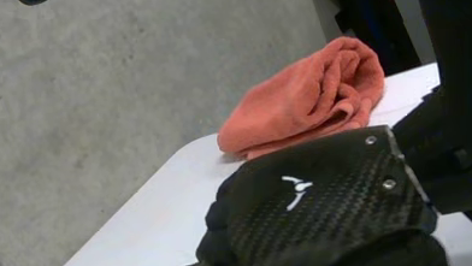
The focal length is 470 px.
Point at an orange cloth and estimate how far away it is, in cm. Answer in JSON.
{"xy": [325, 95], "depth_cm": 60.4}
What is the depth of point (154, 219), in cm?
68.4
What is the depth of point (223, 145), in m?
0.715
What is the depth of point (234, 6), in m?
1.279
